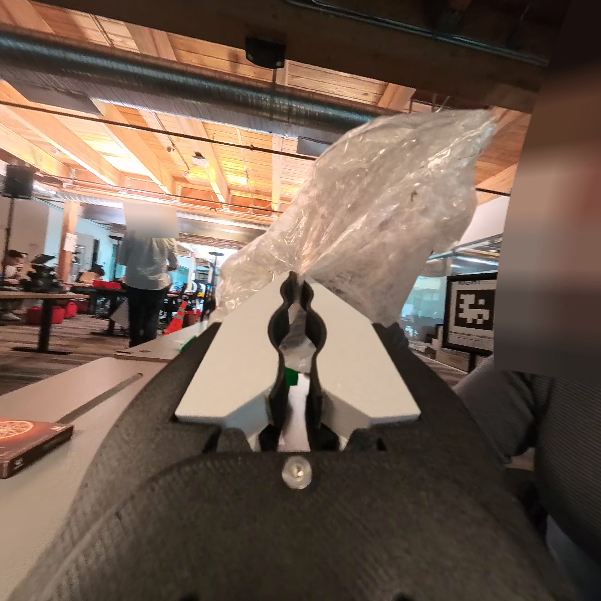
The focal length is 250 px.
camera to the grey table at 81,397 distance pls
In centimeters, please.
Somewhere near 51 centimeters.
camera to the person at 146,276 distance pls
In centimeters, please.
Somewhere near 238 centimeters.
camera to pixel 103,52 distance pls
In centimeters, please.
Somewhere near 208 centimeters.
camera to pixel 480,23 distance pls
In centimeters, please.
Somewhere near 199 centimeters.
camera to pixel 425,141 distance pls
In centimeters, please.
Somewhere near 14 centimeters.
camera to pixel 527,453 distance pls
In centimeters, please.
Somewhere near 47 centimeters.
